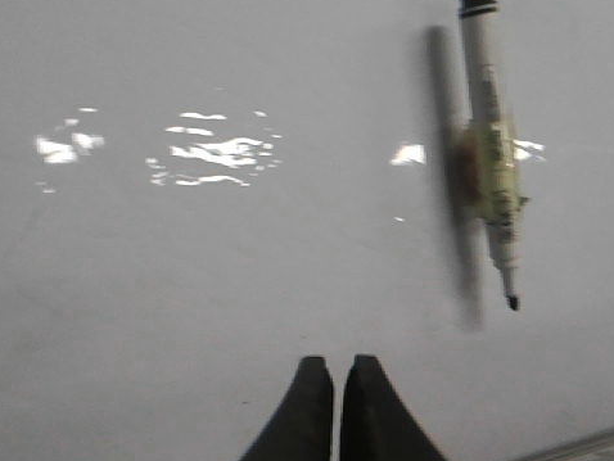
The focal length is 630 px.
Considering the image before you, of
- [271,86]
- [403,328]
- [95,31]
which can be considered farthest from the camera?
[403,328]

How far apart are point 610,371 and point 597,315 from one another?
1.37 inches

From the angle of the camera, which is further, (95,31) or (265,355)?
(265,355)

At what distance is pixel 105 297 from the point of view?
0.705ft

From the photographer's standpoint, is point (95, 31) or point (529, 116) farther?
point (529, 116)

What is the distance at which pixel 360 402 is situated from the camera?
0.095 metres

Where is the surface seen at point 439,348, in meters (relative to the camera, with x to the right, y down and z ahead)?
(0.058, 0.052, 0.275)

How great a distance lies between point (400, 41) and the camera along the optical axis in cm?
25.1

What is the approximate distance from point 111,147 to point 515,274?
173 mm

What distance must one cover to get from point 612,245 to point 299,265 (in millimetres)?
174

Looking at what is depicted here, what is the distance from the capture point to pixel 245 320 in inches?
9.31

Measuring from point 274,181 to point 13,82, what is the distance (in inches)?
3.52

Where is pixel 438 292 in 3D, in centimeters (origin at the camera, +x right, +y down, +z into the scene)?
(5.7, 2.7, 27.2)

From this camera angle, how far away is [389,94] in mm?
252

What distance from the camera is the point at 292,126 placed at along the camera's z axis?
0.237 metres

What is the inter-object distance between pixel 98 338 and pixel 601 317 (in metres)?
0.244

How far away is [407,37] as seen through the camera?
0.827ft

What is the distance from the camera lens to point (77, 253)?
210mm

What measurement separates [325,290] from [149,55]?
107mm

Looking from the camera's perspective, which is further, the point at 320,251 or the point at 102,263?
the point at 320,251

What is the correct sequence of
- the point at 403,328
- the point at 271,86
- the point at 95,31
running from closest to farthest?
the point at 95,31 < the point at 271,86 < the point at 403,328

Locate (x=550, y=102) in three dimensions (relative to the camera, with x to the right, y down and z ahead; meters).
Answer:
(0.112, -0.059, 0.287)

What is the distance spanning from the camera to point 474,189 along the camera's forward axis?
0.272m
